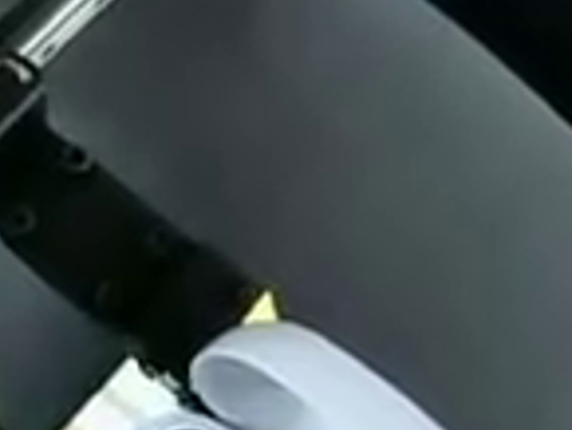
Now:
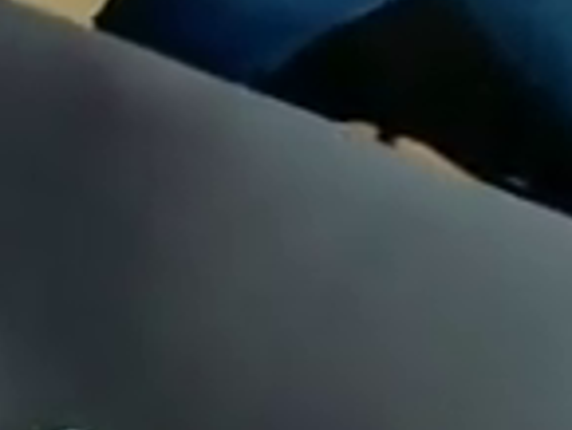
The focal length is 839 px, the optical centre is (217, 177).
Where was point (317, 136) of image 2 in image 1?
[486, 70]
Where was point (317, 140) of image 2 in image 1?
[486, 74]
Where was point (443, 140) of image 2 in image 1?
[567, 110]
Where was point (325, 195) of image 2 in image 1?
[484, 132]
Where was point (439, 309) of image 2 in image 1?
[555, 270]
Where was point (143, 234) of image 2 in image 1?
[314, 115]
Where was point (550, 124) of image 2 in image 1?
out of view
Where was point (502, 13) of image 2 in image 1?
out of view
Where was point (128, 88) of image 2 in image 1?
out of view
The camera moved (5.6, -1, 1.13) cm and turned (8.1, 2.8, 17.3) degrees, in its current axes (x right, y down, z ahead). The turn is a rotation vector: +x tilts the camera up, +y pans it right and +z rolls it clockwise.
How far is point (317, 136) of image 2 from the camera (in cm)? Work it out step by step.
Same point in image 1: (486, 70)
Lens distortion: too large to triangulate
Estimated depth ≈ 40.6 cm
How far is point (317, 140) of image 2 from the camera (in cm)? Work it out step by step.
Same point in image 1: (486, 74)
Lens distortion: too large to triangulate
Estimated depth ≈ 40.4 cm
